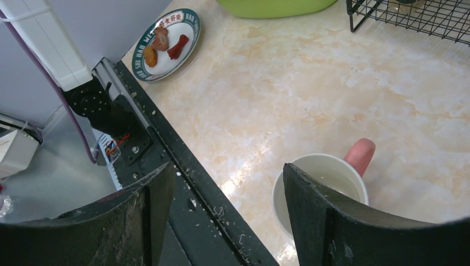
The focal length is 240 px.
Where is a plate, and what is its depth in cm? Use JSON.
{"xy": [180, 20], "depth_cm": 57.4}
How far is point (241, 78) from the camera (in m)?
0.433
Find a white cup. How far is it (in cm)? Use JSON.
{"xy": [338, 173], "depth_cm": 22.1}
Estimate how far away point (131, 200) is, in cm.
8.8
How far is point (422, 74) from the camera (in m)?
0.299
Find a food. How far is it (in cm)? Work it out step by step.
Pixel: (175, 51)
Endpoints: (170, 57), (187, 37)
Size in the image = √((187 − 170)² + (57 − 37)²) = 26 px
True size ≈ 6.0 cm
Depth = focal length × true size ÷ size in the image = 240 × 6.0 ÷ 26 = 55.4 cm
